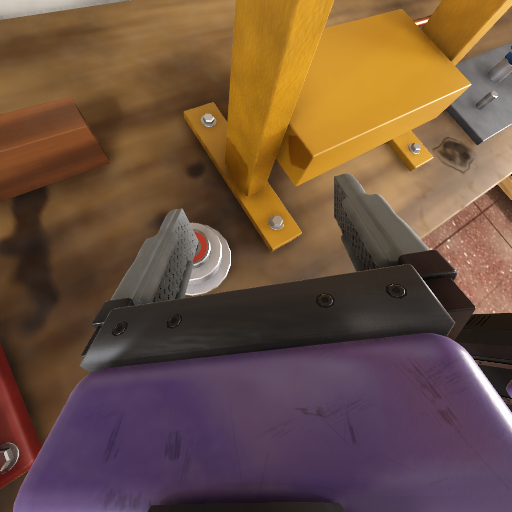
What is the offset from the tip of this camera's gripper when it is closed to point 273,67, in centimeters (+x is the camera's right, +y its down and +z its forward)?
(1.0, -10.0, 0.7)

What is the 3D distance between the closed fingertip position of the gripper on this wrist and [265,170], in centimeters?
14.0

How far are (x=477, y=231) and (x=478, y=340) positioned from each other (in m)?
1.499

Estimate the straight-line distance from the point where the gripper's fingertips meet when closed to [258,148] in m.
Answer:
0.106

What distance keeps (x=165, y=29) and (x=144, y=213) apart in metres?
0.339

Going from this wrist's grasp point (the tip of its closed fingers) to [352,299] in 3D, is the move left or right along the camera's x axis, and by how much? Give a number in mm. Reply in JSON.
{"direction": "right", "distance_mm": 23}

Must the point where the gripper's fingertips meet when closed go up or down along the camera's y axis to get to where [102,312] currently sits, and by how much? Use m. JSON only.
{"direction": "down", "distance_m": 0.051}

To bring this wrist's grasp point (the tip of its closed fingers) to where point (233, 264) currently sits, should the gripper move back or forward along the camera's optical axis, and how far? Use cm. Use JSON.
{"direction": "forward", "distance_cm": 14.1}

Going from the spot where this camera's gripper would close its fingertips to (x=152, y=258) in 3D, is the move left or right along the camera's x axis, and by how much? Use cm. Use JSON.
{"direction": "left", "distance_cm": 5.3}

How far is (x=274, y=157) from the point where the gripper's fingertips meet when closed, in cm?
13.3

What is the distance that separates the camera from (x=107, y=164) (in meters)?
0.300

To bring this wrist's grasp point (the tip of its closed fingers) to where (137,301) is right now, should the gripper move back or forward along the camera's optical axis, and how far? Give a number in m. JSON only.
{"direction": "back", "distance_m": 0.058}

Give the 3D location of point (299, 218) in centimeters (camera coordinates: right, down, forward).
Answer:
(6.2, -5.3, 32.7)

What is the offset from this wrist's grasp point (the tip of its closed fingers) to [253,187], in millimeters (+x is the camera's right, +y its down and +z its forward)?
(-5, -59, 143)

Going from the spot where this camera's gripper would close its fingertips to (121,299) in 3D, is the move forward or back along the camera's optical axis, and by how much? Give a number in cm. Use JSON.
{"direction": "back", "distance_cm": 5.9}

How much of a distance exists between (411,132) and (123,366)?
20.37 inches

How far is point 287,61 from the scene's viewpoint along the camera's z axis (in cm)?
15.2

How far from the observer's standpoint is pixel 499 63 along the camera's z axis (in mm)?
470

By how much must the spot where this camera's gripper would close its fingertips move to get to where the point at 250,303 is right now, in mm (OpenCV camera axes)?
(-4, 43, -85)

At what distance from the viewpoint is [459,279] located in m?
1.416
